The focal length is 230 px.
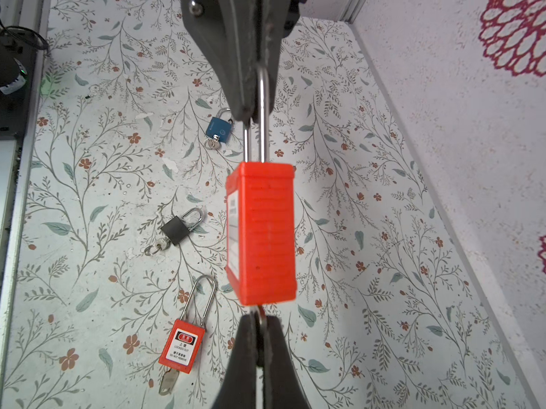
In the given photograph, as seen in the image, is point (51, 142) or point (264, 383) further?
point (51, 142)

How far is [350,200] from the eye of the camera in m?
0.447

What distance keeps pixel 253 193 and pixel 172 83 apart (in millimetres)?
443

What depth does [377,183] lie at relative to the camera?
48.0cm

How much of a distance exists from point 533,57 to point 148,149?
25.24 inches

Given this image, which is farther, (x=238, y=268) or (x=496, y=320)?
(x=496, y=320)

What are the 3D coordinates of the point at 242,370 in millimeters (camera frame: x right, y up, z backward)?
(-9, -44, -66)

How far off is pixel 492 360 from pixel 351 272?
11.00 inches

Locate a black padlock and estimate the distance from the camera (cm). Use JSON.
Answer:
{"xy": [176, 230], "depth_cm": 32.0}

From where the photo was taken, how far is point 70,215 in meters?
0.298

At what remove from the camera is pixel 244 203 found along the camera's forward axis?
0.249 feet

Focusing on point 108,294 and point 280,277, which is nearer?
point 280,277

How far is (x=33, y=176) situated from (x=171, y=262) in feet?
0.724

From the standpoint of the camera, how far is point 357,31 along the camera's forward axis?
695mm

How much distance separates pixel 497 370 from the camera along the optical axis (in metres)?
0.411

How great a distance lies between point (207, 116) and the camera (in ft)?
1.365

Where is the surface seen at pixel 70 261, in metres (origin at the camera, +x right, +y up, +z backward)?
(-0.260, -0.069, -0.281)

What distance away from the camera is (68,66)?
1.208 feet

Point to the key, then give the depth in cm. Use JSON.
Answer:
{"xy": [260, 314], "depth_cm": 8.9}

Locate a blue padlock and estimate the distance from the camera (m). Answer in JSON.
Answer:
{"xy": [219, 127], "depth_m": 0.399}
